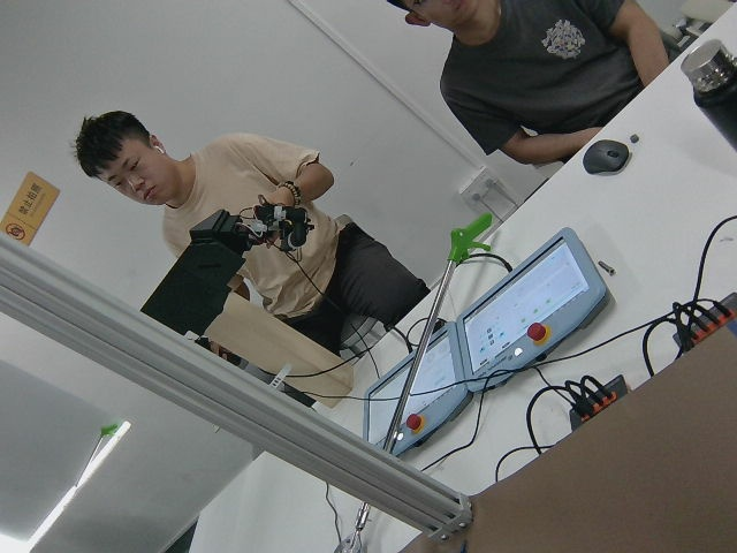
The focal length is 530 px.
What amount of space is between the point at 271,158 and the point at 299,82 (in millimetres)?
803

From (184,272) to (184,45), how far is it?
1.360 meters

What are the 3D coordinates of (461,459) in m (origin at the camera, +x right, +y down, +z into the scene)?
(0.157, 0.316, 0.913)

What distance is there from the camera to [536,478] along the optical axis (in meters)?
0.630

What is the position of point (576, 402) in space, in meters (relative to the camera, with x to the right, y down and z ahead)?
(0.276, 0.171, 0.711)

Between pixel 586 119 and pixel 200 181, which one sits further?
pixel 200 181

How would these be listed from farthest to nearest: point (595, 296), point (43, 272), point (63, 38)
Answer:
point (63, 38), point (595, 296), point (43, 272)

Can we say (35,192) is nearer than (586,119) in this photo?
No

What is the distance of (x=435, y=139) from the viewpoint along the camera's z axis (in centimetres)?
237.6

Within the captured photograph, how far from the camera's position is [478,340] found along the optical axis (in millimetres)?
1013

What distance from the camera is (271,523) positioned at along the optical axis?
132.9cm

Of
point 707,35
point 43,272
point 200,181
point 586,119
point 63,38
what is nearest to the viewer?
point 43,272

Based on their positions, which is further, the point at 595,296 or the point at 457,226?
the point at 457,226

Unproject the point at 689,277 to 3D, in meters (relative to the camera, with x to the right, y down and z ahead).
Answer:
(0.449, 0.003, 0.748)

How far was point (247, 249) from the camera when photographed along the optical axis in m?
1.235

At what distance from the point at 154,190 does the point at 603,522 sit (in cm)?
135.6

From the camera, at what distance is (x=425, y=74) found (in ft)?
7.356

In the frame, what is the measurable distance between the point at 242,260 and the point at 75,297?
2.372 feet

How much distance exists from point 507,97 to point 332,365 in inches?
33.63

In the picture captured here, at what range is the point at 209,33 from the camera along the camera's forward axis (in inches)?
84.21

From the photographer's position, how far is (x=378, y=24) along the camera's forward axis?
2.145 metres

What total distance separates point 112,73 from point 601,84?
1.897 metres

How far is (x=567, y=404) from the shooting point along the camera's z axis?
2.598ft
